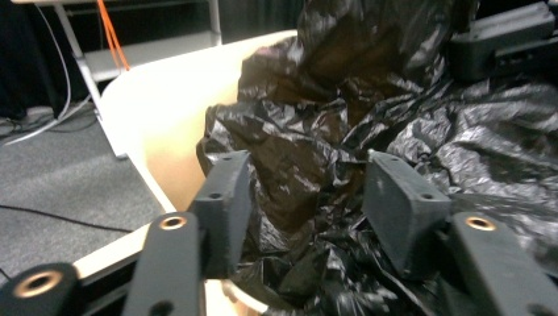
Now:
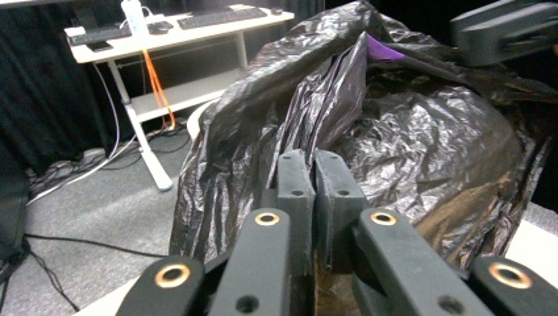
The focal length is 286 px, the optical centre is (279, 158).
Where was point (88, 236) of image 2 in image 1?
[31, 204]
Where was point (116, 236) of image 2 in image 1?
[64, 205]
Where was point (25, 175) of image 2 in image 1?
out of view
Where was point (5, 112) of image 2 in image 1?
out of view
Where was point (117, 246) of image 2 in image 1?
[65, 217]
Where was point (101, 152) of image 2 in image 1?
[49, 111]
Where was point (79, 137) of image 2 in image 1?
[21, 92]
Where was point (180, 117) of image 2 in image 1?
hidden
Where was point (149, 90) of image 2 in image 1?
[105, 45]
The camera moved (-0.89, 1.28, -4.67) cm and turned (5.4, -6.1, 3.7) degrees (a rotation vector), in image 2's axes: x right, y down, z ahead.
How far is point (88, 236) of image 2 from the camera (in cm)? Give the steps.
Same point in image 1: (31, 204)
Lens distortion: small
Without the rotation = (31, 204) rotated by (-5.4, 6.1, -3.7) degrees = (80, 241)
Disparity in x = 80 - 88 = -8 px, too small to triangulate
Depth by eye ≈ 130.4 cm
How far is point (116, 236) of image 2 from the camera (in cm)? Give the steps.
Same point in image 1: (64, 205)
Lens distortion: small
Without the rotation = (64, 205) rotated by (-5.4, 6.1, -3.7) degrees = (108, 241)
Disparity in x = 108 - 116 = -8 px, too small to triangulate
Depth by eye ≈ 129.5 cm
